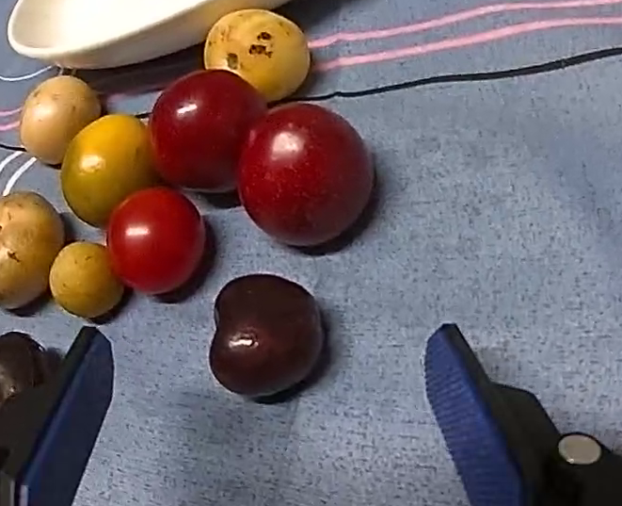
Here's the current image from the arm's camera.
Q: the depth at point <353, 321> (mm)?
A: 152 millimetres.
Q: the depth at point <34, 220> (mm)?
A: 191 millimetres.
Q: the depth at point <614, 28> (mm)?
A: 168 millimetres.
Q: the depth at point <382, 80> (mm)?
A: 199 millimetres.
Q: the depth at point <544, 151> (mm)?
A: 157 millimetres.
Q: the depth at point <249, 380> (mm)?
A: 136 millimetres.
